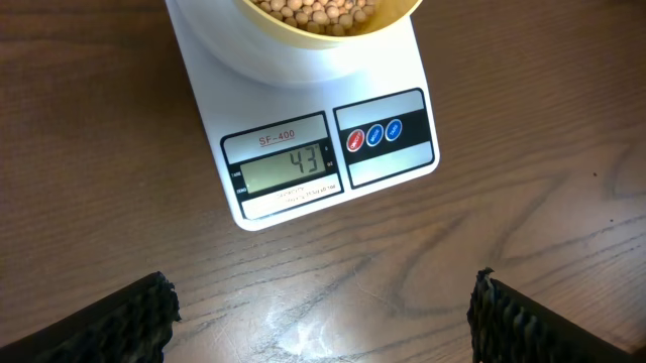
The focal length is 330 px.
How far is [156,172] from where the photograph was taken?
20.5 cm

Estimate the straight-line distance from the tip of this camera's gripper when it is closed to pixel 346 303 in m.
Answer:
0.155

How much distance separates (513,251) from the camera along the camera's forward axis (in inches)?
10.90

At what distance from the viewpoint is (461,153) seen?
0.862 ft

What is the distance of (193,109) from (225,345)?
157 mm

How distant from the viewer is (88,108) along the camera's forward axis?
195 mm

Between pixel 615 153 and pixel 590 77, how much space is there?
76mm

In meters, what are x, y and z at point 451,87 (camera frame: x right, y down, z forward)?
(0.100, -0.075, 0.260)

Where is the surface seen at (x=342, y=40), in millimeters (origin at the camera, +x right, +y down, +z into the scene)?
(8, -65, 150)

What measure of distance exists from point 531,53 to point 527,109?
0.159ft

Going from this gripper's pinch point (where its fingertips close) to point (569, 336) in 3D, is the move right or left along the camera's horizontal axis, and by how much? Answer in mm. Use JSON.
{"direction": "right", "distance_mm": 50}

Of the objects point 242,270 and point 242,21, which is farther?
point 242,270

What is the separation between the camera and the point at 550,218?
28.7cm

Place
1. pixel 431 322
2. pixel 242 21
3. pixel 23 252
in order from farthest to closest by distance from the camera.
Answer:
1. pixel 431 322
2. pixel 23 252
3. pixel 242 21

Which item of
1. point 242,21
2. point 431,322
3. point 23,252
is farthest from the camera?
point 431,322

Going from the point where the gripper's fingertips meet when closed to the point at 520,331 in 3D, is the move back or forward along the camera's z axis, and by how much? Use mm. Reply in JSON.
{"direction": "back", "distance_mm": 17}

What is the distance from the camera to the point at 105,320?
70 mm

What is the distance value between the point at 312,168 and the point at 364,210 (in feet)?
0.182

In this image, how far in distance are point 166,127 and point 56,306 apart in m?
0.124

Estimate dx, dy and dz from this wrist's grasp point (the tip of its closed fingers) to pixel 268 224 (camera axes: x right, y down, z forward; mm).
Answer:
(-35, -7, 114)

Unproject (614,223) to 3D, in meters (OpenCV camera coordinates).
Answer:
(0.272, 0.039, 0.306)

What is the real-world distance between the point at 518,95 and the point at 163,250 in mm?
300

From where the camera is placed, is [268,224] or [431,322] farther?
[431,322]

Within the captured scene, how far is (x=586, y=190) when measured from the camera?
11.71 inches

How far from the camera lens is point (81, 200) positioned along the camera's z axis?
195mm

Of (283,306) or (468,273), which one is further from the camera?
(468,273)

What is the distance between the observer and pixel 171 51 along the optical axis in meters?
0.207
